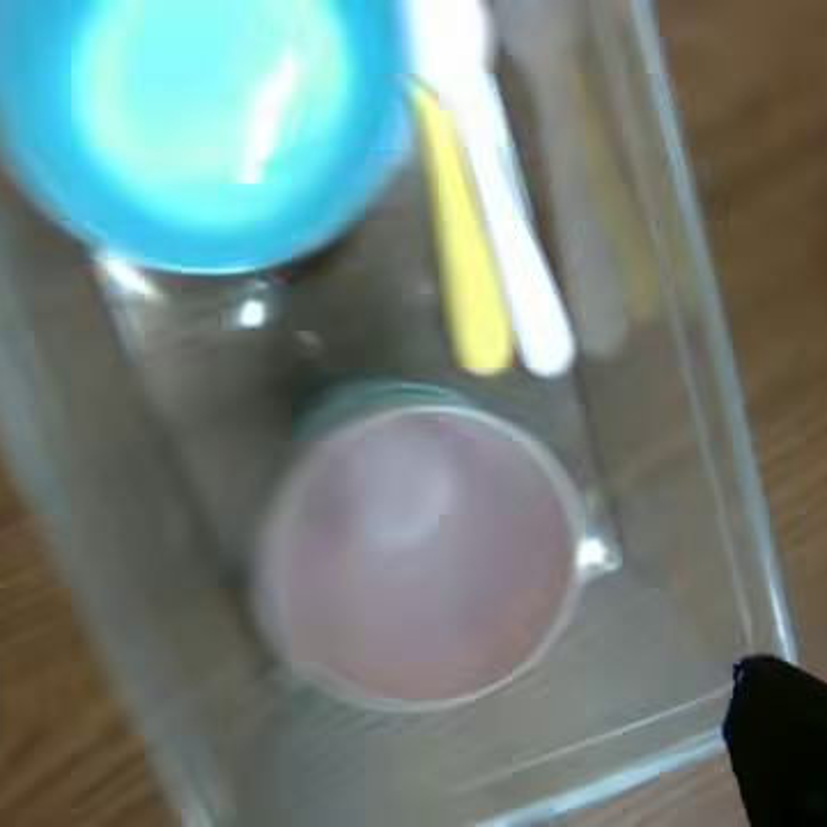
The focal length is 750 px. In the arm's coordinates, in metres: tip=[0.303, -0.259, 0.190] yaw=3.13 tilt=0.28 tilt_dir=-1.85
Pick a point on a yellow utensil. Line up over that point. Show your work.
Yellow utensil: at (462, 253)
Going straight down, the gripper lands at: (337, 494)
Gap right in the image ≈ 0.050 m
Gap up in the image ≈ 0.059 m
Image right, in the arm's axes = (cos(yaw), sin(yaw)) = (cos(3.13), sin(3.13)) = (-1.000, 0.012)
Image up, in the arm's axes = (-sin(yaw), cos(yaw)) = (-0.012, -1.000)
Move = gap right × image right + gap up × image up = 0.050 × (-1.000, 0.012) + 0.059 × (-0.012, -1.000) = (-0.051, -0.058) m
New position = tip + move = (0.303, -0.259) + (-0.051, -0.058) = (0.252, -0.317) m
Distance to move = √((-0.051)² + (-0.058)²) = 0.077 m
Lined up before moving (within 0.02 m)? 0.077 ≥ 0.02, so no
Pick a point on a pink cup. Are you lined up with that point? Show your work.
Pink cup: at (410, 552)
Going straight down, the gripper lands at: (337, 494)
Gap right in the image ≈ 0.018 m
Gap up in the image ≈ -0.017 m
Image right, in the arm's axes = (cos(yaw), sin(yaw)) = (cos(3.13), sin(3.13)) = (-1.000, 0.012)
Image up, in the arm's axes = (-sin(yaw), cos(yaw)) = (-0.012, -1.000)
Move = gap right × image right + gap up × image up = 0.018 × (-1.000, 0.012) + (-0.017) × (-0.012, -1.000) = (-0.018, 0.017) m
New position = tip + move = (0.303, -0.259) + (-0.018, 0.017) = (0.285, -0.242) m
Distance to move = √((-0.018)² + 0.017²) = 0.025 m
Lined up (within 0.02 m)? 0.025 ≥ 0.02, so no
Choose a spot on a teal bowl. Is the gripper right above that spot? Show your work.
Teal bowl: at (191, 116)
Going straight down, the gripper lands at: (337, 494)
Gap right in the image ≈ -0.046 m
Gap up in the image ≈ 0.103 m
Image right, in the arm's axes = (cos(yaw), sin(yaw)) = (cos(3.13), sin(3.13)) = (-1.000, 0.012)
Image up, in the arm's axes = (-sin(yaw), cos(yaw)) = (-0.012, -1.000)
Move = gap right × image right + gap up × image up = -0.046 × (-1.000, 0.012) + 0.103 × (-0.012, -1.000) = (0.045, -0.104) m
New position = tip + move = (0.303, -0.259) + (0.045, -0.104) = (0.348, -0.363) m
Distance to move = √(0.045² + (-0.104)²) = 0.113 m
Lined up (within 0.02 m)? 0.113 ≥ 0.02, so no
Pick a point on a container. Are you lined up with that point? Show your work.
Container: at (708, 460)
Going straight down, the gripper lands at: (337, 494)
Gap right in the image ≈ 0.159 m
Gap up in the image ≈ -0.023 m (as if seen from straight overhead; perspective puts the point's pixel above the landing spot)
Image right, in the arm's axes = (cos(yaw), sin(yaw)) = (cos(3.13), sin(3.13)) = (-1.000, 0.012)
Image up, in the arm's axes = (-sin(yaw), cos(yaw)) = (-0.012, -1.000)
Move = gap right × image right + gap up × image up = 0.159 × (-1.000, 0.012) + (-0.023) × (-0.012, -1.000) = (-0.159, 0.025) m
New position = tip + move = (0.303, -0.259) + (-0.159, 0.025) = (0.144, -0.234) m
Distance to move = √((-0.159)² + 0.025²) = 0.161 m
Lined up (within 0.02 m)? 0.161 ≥ 0.02, so no
